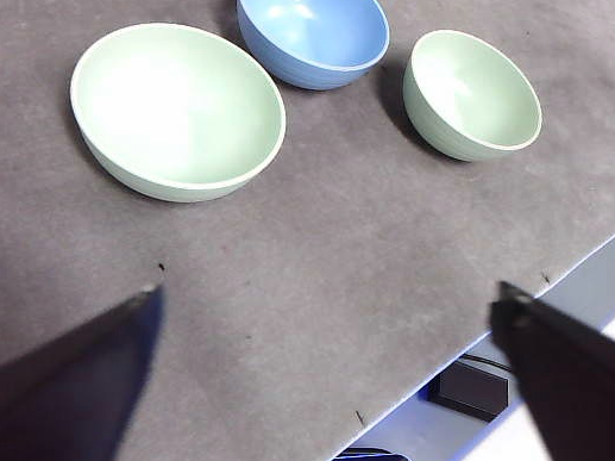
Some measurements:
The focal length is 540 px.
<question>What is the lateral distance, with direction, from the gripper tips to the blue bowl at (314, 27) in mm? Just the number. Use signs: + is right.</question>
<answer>-15</answer>
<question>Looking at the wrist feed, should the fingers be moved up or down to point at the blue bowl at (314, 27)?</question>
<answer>up</answer>
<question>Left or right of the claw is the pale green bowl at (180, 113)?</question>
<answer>left</answer>
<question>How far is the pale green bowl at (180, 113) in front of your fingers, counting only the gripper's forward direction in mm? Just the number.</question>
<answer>287</answer>
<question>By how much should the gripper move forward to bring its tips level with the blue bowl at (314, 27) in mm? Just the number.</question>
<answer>425</answer>
